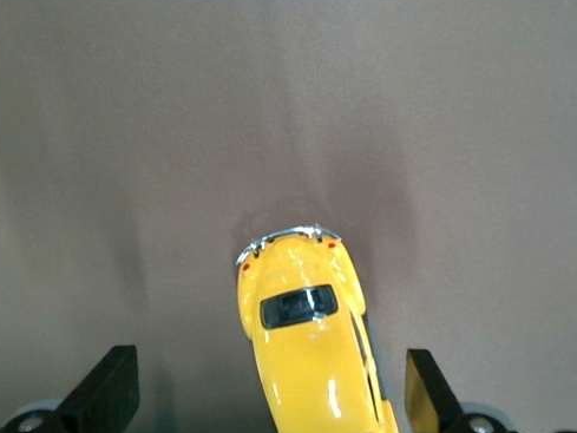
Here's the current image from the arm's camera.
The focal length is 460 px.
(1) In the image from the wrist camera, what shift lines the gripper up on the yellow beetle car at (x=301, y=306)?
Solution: 0.9 cm right, then 2.2 cm up
